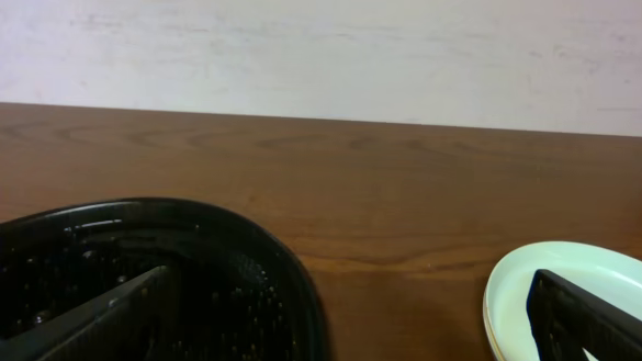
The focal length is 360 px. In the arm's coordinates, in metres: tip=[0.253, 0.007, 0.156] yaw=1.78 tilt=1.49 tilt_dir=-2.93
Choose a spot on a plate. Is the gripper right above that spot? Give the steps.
Plate: at (638, 288)
Spot straight below the gripper: below the image
Error right in the image ≈ 0.246 m
Error up in the image ≈ 0.148 m
Image right, in the arm's axes = (cos(yaw), sin(yaw)) = (cos(1.78), sin(1.78)) = (-0.208, 0.978)
Image up, in the arm's axes = (-sin(yaw), cos(yaw)) = (-0.978, -0.208)
Move = error right · image right + error up · image up = 0.246 · (-0.208, 0.978) + 0.148 · (-0.978, -0.208) = (-0.196, 0.210) m
Goal = tip + move = (0.253, 0.007) + (-0.196, 0.210) = (0.057, 0.217) m
Distance to move = √((-0.196)² + 0.210²) = 0.287 m
Lined up (within 0.02 m)? 0.287 ≥ 0.02, so no
